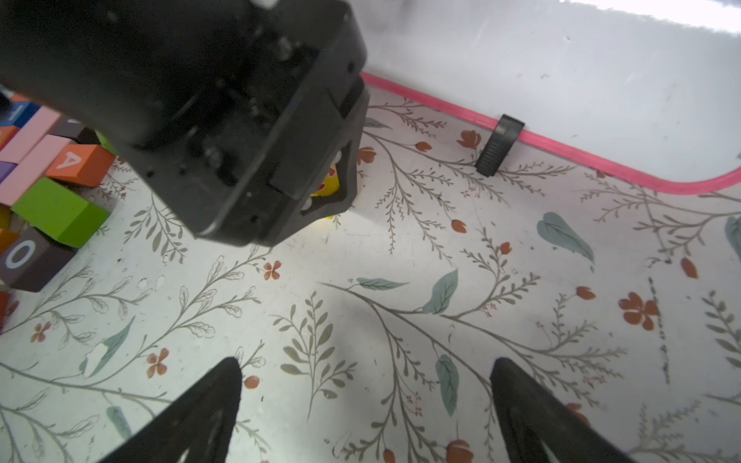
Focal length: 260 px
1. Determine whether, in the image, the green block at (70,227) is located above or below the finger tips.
In the image, the green block at (70,227) is above the finger tips.
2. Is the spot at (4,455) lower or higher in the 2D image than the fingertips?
In the 2D image, the spot at (4,455) appears lower than the fingertips.
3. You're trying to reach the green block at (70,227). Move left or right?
Relative to the gripper, the green block at (70,227) is on the left.
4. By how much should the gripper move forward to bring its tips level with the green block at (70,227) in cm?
The approach-axis offset between the TCP and the green block at (70,227) is 9.3 cm.
